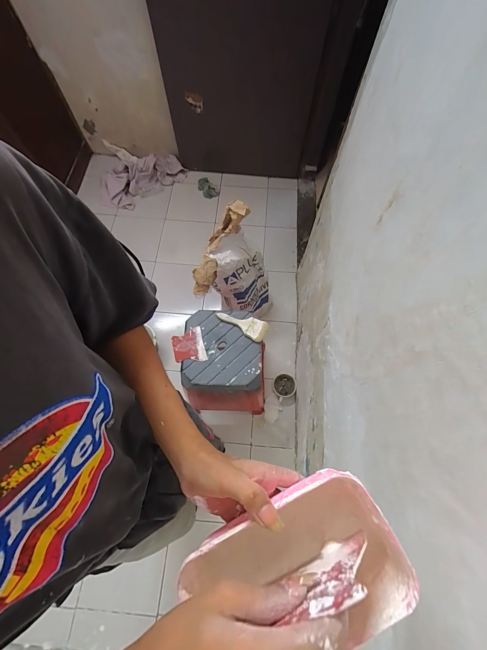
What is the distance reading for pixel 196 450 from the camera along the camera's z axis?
0.32 metres

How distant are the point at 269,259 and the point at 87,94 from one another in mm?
1253

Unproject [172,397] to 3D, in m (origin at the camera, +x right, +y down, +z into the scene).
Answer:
(-0.087, 0.088, 0.350)

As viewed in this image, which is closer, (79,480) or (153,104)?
(79,480)

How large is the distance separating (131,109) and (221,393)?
1.54m

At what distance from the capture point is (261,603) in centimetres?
20.4

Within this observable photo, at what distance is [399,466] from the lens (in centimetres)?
43.7

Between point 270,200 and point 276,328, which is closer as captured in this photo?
point 276,328

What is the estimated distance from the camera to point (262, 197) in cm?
190.5

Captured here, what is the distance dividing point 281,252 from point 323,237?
62.2 cm

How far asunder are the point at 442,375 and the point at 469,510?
142 millimetres

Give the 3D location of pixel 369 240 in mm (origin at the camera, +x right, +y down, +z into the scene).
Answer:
(272, -183, 623)

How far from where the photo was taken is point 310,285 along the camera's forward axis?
128.0 cm

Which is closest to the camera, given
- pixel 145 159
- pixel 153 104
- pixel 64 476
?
pixel 64 476

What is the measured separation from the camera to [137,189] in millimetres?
1695

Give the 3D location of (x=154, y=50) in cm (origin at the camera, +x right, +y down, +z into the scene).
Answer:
(-36.7, -113.7, 119.3)

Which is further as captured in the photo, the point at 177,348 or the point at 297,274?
the point at 297,274

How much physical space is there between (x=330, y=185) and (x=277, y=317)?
0.69 metres

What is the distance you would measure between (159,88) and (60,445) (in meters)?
1.72

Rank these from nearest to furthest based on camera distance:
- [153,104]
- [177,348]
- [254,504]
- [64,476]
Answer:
1. [64,476]
2. [254,504]
3. [177,348]
4. [153,104]

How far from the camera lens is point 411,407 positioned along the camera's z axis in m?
0.42

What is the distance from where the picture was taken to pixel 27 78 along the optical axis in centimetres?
128.3

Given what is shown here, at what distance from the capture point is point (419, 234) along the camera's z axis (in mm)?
428
